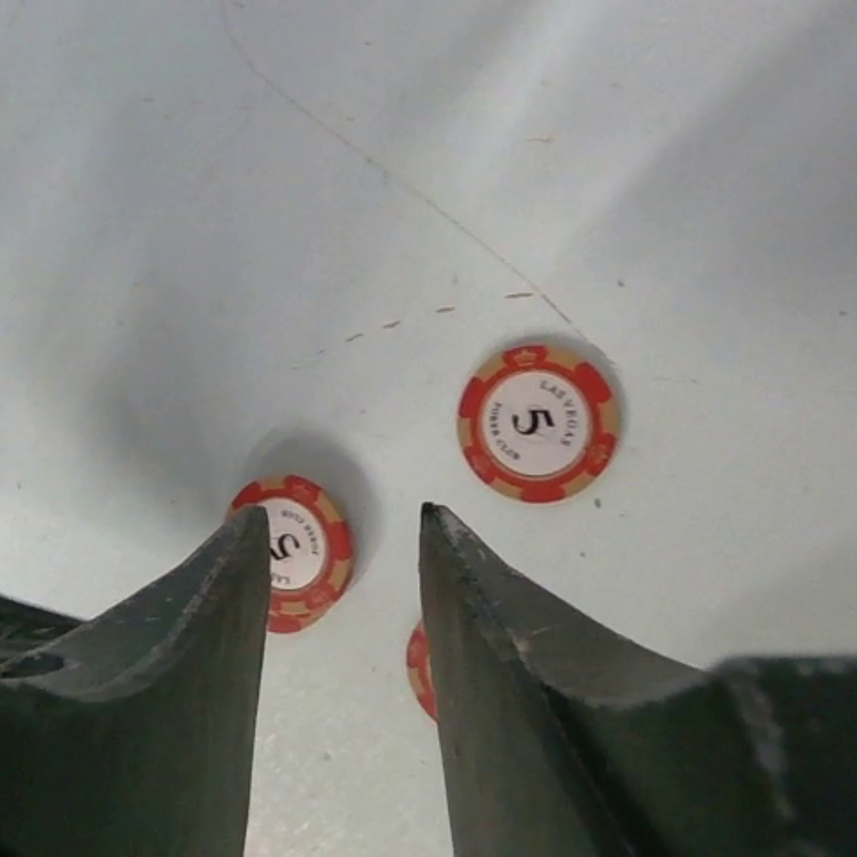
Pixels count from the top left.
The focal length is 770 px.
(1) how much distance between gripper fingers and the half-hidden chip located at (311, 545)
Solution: 2.6 in
